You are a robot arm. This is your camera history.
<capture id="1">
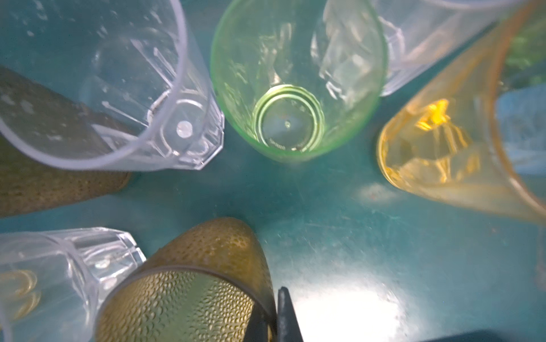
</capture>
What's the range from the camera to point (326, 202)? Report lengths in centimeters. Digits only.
15.4
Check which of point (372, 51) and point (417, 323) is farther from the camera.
point (417, 323)
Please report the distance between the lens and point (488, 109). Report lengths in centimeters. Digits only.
6.5
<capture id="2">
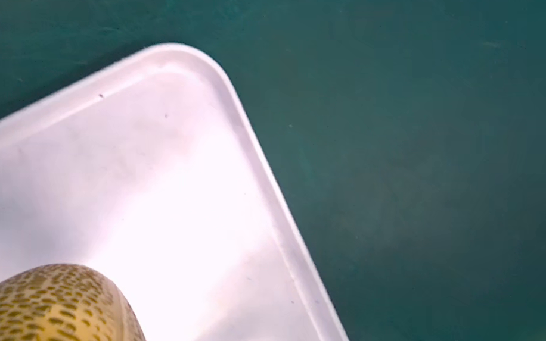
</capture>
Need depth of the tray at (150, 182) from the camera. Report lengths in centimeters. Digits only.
20.4
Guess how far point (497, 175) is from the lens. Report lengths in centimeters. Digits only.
31.2
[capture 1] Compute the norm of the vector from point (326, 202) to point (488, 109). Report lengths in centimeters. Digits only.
10.0
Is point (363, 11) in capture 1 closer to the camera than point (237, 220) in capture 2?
Yes.
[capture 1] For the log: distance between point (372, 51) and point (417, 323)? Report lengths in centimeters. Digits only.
18.3
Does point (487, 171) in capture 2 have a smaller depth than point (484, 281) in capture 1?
No.
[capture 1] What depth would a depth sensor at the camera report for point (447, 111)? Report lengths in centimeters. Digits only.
8.2
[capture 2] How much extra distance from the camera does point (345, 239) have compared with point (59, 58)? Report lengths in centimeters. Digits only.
6.9
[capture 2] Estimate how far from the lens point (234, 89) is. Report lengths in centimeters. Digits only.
23.1
